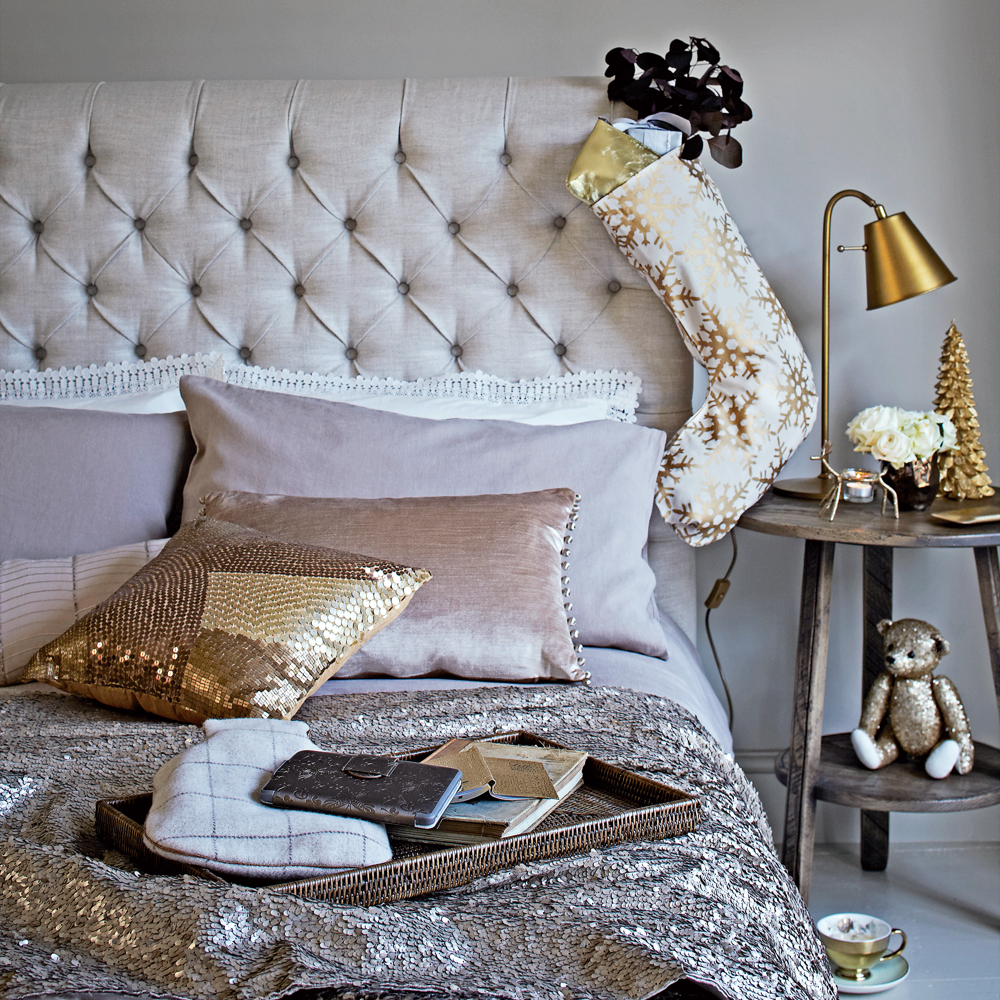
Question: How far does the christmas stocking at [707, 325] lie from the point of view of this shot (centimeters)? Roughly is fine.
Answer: 216

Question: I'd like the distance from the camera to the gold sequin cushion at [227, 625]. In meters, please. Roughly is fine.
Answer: 1.64

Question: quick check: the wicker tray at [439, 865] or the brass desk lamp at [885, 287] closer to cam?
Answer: wicker tray

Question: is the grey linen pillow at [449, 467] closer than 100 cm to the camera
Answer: no

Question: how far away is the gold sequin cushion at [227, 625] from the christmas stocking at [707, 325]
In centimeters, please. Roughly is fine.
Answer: 87

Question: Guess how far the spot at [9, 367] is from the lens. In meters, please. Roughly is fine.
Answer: 2.31

